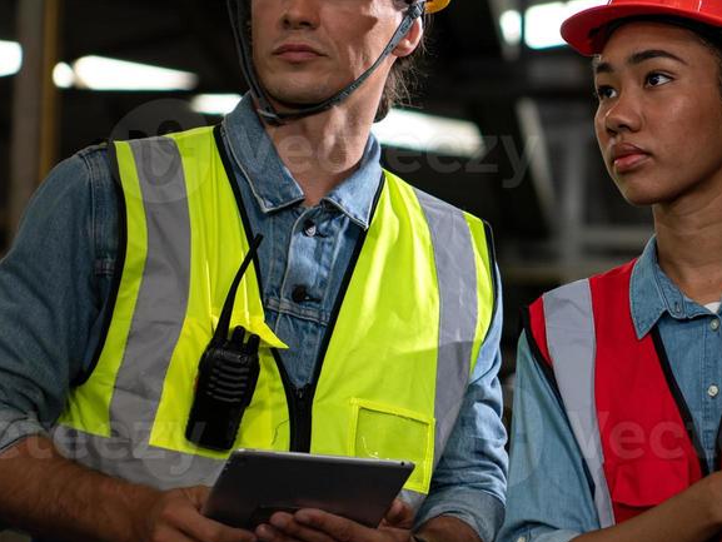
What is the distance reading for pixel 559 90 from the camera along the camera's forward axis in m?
12.9

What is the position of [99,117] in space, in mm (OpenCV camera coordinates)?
(-2127, -1263, 16511)

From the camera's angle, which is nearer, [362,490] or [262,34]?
[362,490]

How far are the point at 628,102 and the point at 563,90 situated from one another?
33.4ft

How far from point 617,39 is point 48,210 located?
85 centimetres

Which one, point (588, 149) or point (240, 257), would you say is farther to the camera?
point (588, 149)

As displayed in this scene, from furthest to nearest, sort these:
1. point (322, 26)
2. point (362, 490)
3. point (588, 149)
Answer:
point (588, 149), point (322, 26), point (362, 490)

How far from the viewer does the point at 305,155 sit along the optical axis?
119 inches

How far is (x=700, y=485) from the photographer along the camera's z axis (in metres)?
2.52

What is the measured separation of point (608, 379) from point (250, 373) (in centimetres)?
49

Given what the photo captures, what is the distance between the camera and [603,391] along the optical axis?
2.75 metres

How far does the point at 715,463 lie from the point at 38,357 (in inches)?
36.7

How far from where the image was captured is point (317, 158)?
3011 mm

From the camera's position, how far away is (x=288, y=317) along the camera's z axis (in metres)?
2.87

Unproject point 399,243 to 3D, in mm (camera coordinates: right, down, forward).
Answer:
(59, -42, 3018)

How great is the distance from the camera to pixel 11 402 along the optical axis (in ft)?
9.00

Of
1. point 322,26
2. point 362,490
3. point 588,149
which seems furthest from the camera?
point 588,149

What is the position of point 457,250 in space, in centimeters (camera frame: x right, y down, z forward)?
(15, -3, 308)

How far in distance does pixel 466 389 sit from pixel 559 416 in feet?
0.89

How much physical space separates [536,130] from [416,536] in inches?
497

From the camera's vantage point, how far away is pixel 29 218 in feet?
9.19

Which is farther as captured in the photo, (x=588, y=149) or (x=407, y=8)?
(x=588, y=149)

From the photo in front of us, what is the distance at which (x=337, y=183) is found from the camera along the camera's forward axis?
301 cm
